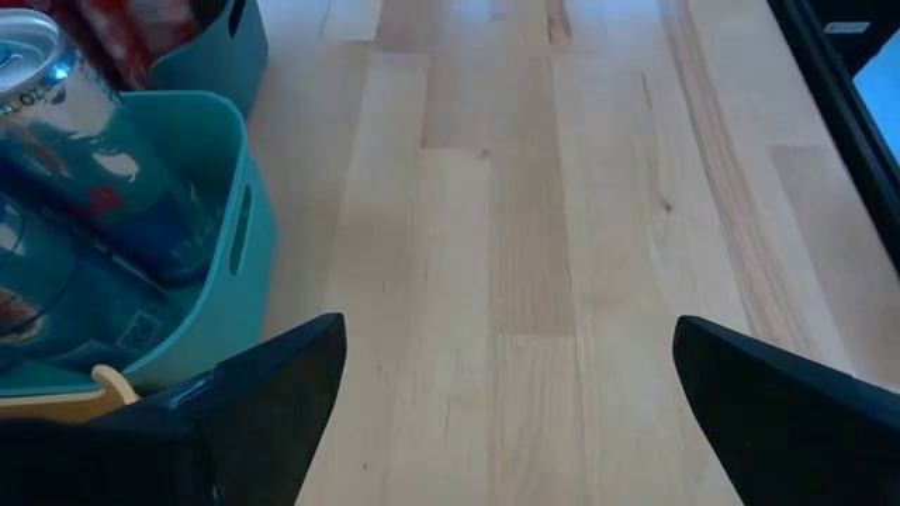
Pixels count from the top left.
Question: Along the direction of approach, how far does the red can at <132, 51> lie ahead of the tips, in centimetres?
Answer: 17.2 centimetres

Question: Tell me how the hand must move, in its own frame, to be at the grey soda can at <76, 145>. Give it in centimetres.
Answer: left by 15.4 centimetres, up by 3.7 centimetres, forward by 7.8 centimetres

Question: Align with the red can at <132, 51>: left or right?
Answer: left

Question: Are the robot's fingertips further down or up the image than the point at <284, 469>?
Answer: up

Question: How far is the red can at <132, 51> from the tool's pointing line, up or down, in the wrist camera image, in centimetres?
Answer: up by 7.7 centimetres

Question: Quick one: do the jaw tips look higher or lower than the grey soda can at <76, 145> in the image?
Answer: lower

